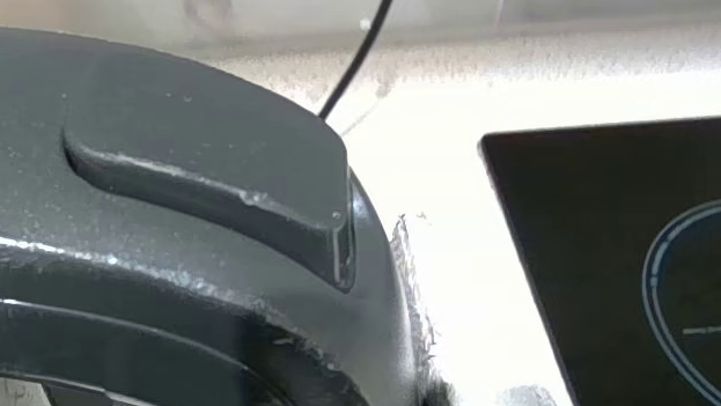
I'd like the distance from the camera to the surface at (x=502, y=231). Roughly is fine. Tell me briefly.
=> Close to 0.52 m.
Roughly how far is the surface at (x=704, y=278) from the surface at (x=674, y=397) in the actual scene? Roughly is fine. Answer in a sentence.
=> The distance is about 0.10 m.
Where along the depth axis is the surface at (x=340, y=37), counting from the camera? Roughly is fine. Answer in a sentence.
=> It's 0.56 m away.
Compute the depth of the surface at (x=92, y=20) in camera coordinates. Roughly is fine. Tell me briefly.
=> Maybe 0.50 m.
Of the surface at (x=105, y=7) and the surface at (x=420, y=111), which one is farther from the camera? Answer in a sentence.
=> It would be the surface at (x=420, y=111).
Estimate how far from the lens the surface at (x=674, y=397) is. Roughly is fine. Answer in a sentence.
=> That's 0.44 m.
